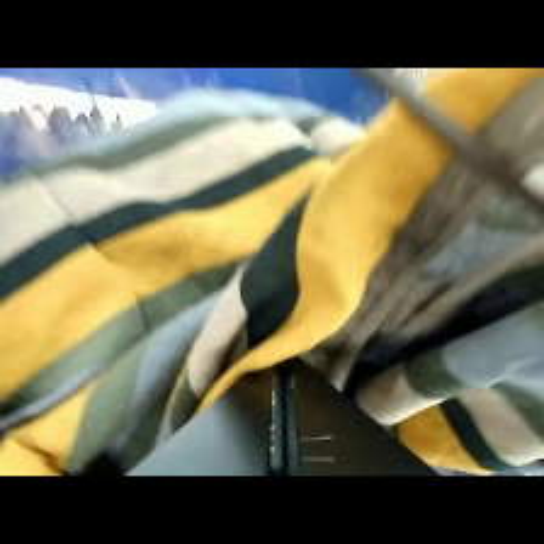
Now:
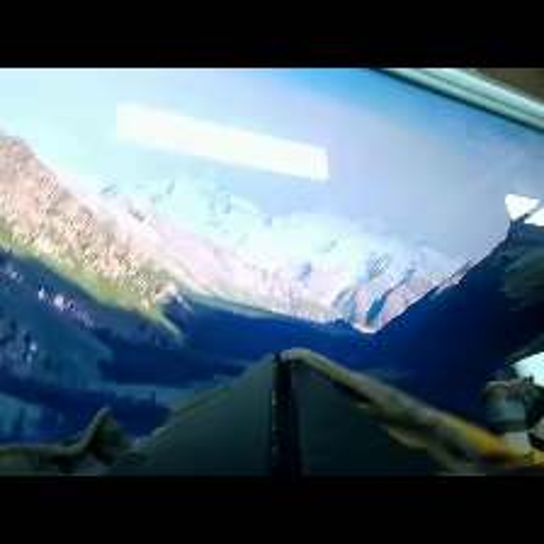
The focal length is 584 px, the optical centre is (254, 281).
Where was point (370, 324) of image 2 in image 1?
out of view
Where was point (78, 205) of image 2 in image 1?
out of view
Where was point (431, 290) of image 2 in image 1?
out of view
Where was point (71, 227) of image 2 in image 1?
out of view
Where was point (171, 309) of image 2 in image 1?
out of view
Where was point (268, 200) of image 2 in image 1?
out of view
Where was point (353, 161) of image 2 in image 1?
out of view
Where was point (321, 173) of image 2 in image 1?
out of view
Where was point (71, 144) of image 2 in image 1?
out of view
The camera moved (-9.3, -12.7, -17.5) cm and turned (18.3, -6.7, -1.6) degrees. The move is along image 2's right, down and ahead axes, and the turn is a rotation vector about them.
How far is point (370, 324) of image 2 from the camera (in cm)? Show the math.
Same point in image 1: out of view, so can't triangulate
Depth: about 67.5 cm
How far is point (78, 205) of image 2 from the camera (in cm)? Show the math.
Same point in image 1: out of view, so can't triangulate
Depth: about 55.4 cm
